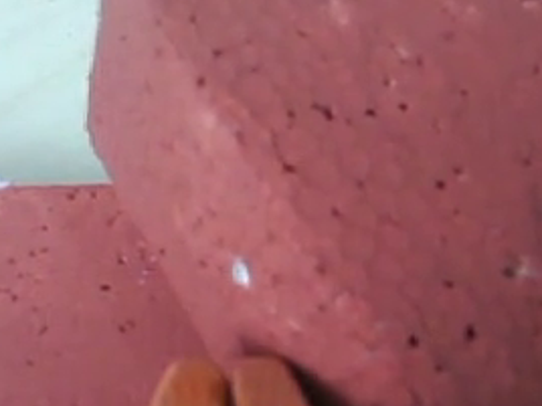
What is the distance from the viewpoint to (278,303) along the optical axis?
0.12m

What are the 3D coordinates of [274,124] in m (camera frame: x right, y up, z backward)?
(0.000, 0.009, -0.116)

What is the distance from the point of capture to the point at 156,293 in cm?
16.0

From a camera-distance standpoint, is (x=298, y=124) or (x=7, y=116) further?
(x=7, y=116)

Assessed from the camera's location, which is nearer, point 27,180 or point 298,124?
point 298,124

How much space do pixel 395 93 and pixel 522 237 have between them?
2.2 cm

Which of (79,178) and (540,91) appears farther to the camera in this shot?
(79,178)

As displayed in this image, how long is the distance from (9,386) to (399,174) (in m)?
0.07

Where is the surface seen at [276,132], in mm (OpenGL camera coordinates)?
(1, 8, -116)

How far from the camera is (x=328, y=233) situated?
0.363 feet

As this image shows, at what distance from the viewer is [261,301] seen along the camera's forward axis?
12.1 cm

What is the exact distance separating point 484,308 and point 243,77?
3.8cm

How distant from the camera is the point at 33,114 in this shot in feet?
0.75

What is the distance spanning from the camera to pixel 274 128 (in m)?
0.12

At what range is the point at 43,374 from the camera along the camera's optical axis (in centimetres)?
15.4

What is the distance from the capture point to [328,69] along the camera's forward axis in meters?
0.12

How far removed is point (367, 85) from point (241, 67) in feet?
0.05

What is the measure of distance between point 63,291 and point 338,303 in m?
0.07

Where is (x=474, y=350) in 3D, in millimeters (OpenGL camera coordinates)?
(21, -15, -106)

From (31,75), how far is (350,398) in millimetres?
147

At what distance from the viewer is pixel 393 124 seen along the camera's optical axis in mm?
118
